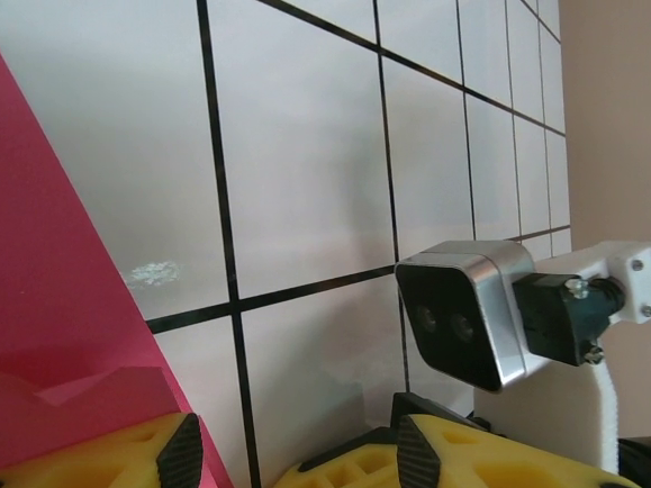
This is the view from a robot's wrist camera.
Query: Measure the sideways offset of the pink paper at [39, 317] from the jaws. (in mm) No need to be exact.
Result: 52 left
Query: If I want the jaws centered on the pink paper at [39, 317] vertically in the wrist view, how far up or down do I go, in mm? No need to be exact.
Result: 25 up
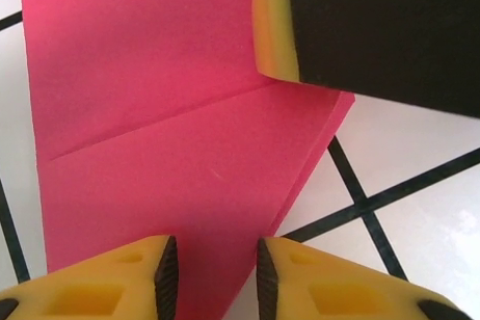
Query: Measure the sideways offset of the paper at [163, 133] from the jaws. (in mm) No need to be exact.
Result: 15 left
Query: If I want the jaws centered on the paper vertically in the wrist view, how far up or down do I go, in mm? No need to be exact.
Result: 12 up
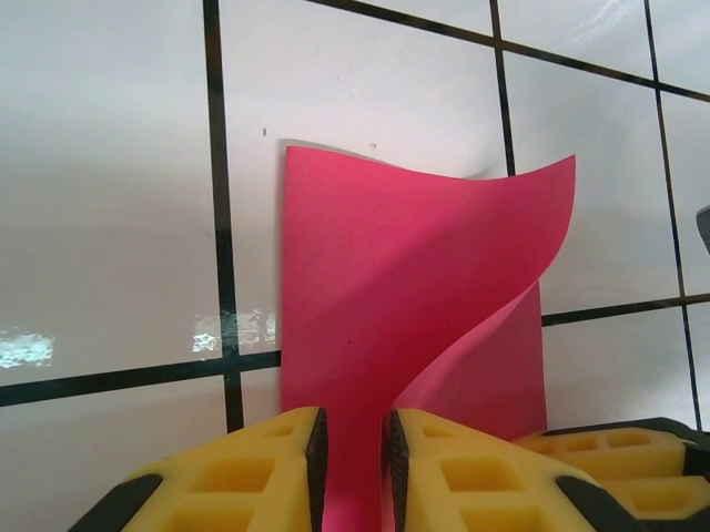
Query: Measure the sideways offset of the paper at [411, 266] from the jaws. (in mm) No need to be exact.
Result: 15 right
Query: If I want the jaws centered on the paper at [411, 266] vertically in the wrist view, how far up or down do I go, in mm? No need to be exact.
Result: 16 up
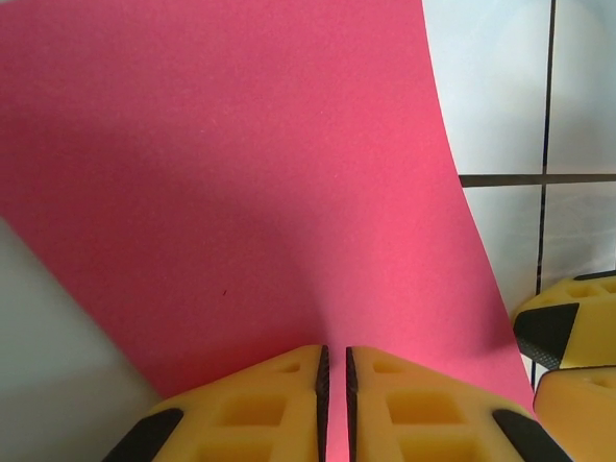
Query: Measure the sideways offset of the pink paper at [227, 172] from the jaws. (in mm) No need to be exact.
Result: 21 left
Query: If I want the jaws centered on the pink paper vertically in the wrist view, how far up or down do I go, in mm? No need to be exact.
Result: 44 up
